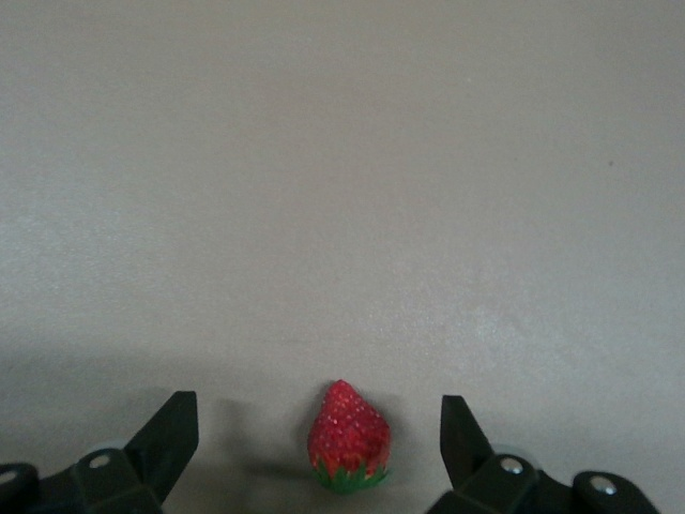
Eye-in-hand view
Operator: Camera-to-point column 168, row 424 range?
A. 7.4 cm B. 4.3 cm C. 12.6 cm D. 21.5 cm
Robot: C.
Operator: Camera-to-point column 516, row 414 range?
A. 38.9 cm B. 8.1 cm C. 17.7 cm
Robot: C.
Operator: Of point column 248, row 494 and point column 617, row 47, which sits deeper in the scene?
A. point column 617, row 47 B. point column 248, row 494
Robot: A.
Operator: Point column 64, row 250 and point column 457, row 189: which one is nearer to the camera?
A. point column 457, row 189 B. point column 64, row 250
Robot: B.
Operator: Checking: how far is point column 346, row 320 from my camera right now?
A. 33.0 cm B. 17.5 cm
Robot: B.
